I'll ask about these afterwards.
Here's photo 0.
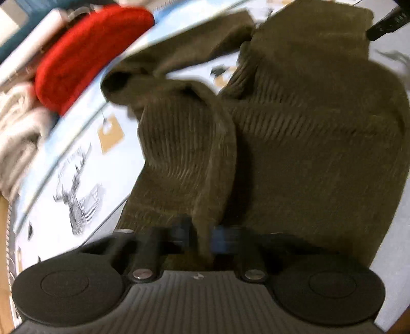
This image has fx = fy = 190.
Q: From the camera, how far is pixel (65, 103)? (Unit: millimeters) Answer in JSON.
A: {"value_mm": 674}
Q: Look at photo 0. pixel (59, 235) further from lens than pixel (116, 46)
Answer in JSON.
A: {"value": false}
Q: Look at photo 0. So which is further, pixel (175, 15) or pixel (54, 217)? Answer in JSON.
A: {"value": "pixel (175, 15)"}
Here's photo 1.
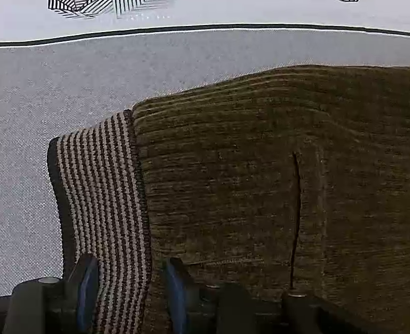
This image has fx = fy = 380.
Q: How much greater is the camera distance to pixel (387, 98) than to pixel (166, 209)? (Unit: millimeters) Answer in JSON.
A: {"value_mm": 35}
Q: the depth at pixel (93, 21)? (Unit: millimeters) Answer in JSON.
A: {"value_mm": 273}
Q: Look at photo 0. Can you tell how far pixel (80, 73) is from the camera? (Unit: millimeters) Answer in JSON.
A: {"value_mm": 626}
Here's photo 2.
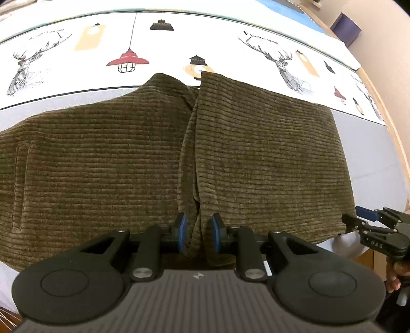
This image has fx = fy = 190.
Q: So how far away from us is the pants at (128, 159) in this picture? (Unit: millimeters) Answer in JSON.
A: {"value_mm": 208}
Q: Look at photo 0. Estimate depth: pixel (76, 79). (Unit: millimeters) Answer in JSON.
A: {"value_mm": 636}
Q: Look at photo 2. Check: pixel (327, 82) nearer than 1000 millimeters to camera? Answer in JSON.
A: {"value": true}
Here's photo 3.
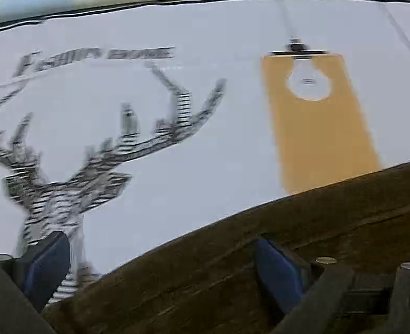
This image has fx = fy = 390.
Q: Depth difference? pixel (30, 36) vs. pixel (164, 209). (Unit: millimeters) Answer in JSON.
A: {"value_mm": 102}
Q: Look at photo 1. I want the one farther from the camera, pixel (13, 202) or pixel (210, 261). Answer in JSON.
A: {"value": "pixel (13, 202)"}
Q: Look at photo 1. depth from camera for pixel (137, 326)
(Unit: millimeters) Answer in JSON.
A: {"value_mm": 136}
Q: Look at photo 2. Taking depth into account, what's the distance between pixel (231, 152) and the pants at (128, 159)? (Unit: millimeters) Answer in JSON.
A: {"value_mm": 123}
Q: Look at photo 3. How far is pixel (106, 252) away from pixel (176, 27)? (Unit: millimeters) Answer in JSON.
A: {"value_mm": 188}
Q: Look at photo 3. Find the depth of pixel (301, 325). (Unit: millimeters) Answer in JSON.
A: {"value_mm": 74}
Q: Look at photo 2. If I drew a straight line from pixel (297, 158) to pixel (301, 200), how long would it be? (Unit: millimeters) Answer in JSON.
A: {"value_mm": 62}
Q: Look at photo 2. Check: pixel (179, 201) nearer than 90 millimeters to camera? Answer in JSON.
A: {"value": false}
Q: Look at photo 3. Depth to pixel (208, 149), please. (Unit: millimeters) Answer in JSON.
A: {"value_mm": 228}
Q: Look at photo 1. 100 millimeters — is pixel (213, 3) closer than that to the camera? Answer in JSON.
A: {"value": false}
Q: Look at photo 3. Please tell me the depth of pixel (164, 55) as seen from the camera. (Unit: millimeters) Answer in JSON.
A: {"value_mm": 278}
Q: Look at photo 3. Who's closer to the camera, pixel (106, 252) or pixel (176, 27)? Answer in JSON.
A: {"value": "pixel (106, 252)"}
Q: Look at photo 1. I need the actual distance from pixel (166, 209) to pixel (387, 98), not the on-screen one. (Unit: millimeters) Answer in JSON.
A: {"value_mm": 130}
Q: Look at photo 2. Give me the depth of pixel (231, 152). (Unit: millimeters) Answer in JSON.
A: {"value_mm": 231}
